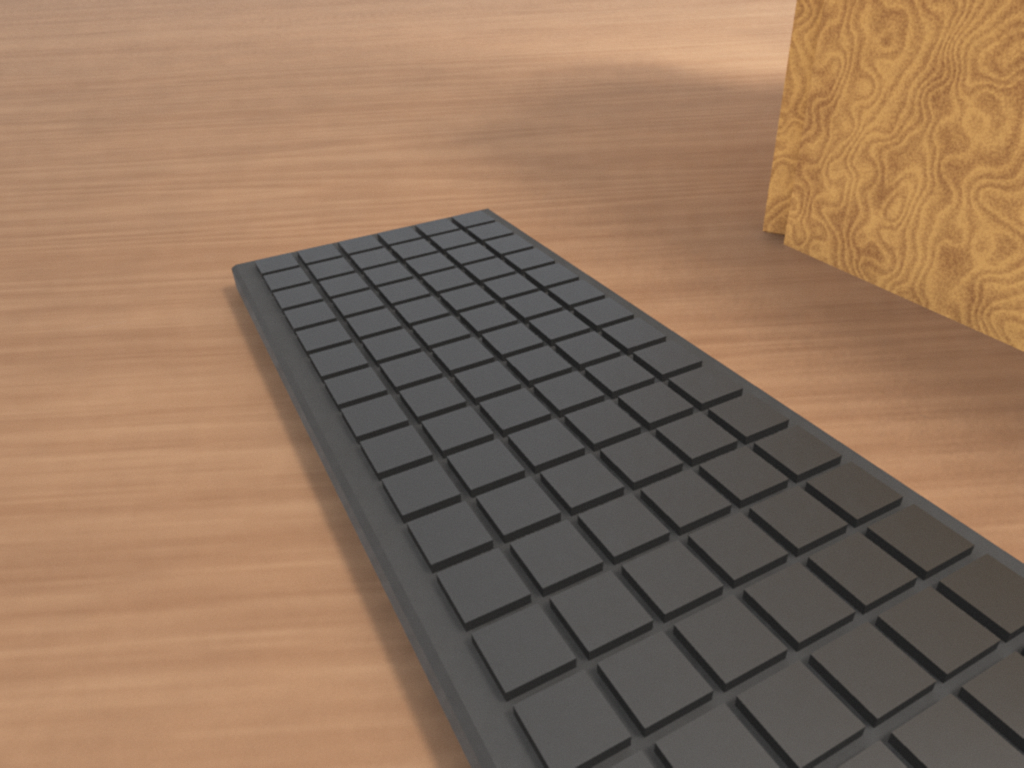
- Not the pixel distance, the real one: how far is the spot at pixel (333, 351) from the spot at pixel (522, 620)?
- 0.133 meters.
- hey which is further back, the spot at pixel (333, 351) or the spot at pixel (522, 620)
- The spot at pixel (333, 351).
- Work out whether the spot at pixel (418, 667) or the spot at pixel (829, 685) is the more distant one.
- The spot at pixel (418, 667).
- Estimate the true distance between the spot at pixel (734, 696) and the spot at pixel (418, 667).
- 0.069 meters.
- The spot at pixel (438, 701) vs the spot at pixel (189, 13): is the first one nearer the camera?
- Yes.
